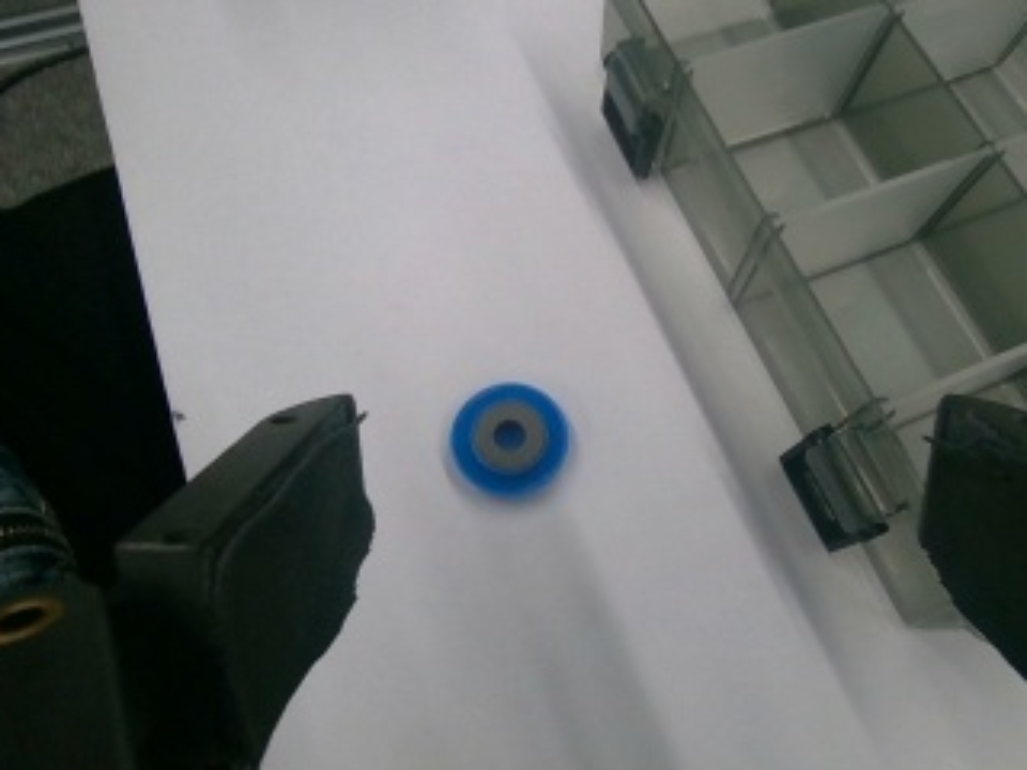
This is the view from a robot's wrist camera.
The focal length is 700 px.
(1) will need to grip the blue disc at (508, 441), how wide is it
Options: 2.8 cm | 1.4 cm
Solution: 2.8 cm
